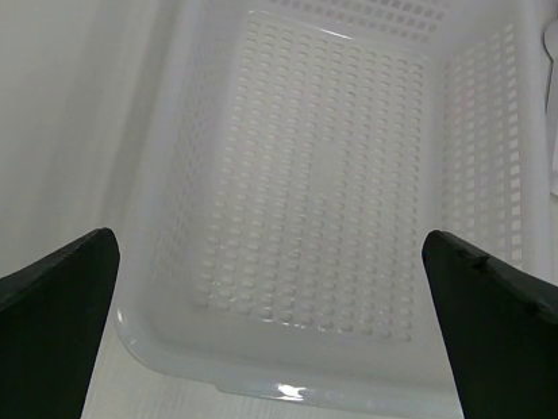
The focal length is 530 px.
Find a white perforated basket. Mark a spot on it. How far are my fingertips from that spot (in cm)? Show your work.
Where the fingertips would meet: pixel (274, 246), depth ~ 14.9 cm
White perforated basket: pixel (350, 104), depth ~ 46.3 cm
Forward = object depth - fingertip depth = 46.3 - 14.9 = 31.4 cm
Right of the fingertips ~ 6.2 cm
Down from the fingertips ~ -8.3 cm
Straight-line distance = sqrt(forward**2 + right**2 + down**2) = sqrt(31.4**2 + 6.2**2 + (-8.3)**2) = 33.1 cm
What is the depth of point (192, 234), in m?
0.39
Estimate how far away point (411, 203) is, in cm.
44.4
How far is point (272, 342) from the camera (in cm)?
38.0
